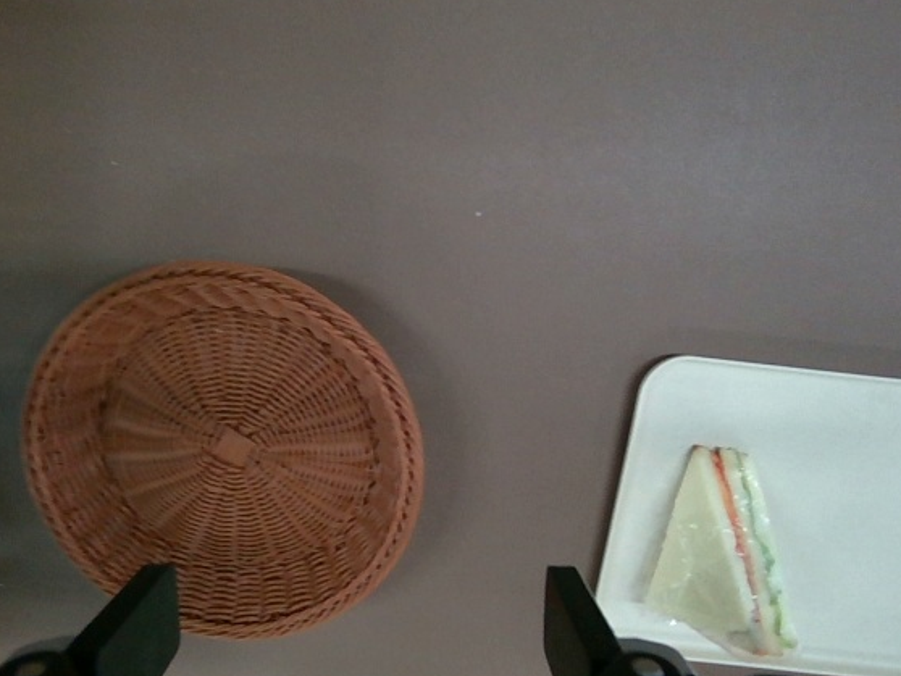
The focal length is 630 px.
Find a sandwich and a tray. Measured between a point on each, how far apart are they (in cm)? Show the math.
Sandwich: pixel (722, 552), depth ≈ 47.1 cm
Tray: pixel (861, 446), depth ≈ 49.1 cm
Gap in the image plane ≈ 14.3 cm
Depth gap = 49.1 − 47.1 = 2.0 cm
Total distance = √(gap in the image plane² + depth gap²) = √(14.3² + 2.0²) = 14.4 cm
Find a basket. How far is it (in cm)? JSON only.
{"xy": [225, 446], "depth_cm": 48.7}
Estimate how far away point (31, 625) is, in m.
0.554
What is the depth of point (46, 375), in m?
0.439
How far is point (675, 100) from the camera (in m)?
0.431
